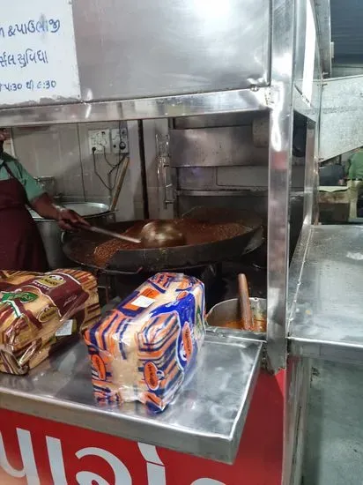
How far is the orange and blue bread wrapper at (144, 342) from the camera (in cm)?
71.4
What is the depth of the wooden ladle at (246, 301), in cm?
108.9
